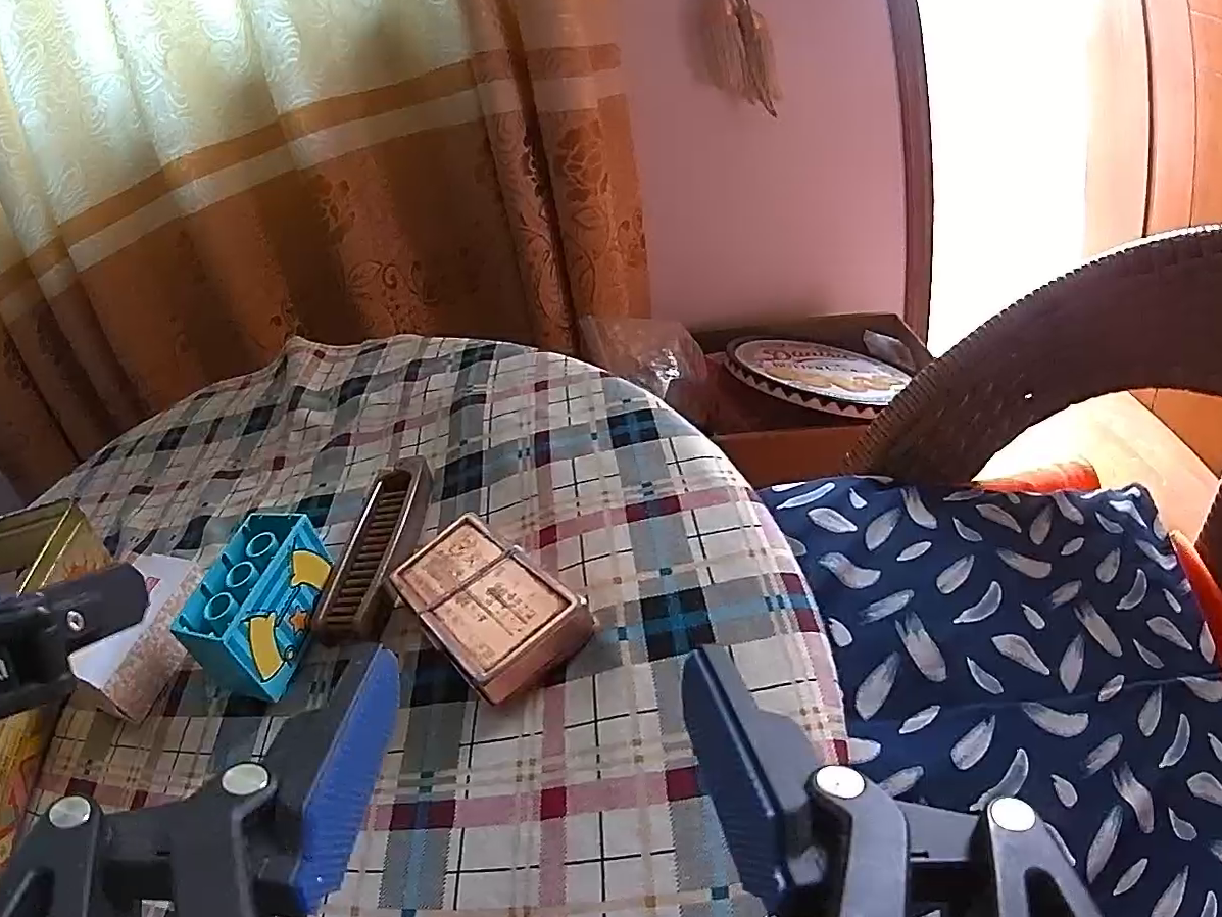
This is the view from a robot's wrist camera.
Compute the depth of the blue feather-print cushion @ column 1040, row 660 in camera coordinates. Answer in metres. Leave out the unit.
0.201
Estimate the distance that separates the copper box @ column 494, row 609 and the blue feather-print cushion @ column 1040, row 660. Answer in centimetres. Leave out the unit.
23.5
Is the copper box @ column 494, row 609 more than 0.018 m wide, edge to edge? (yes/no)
Yes.
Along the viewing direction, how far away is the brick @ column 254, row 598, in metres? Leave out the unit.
0.199
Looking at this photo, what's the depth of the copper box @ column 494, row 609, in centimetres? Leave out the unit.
19.8
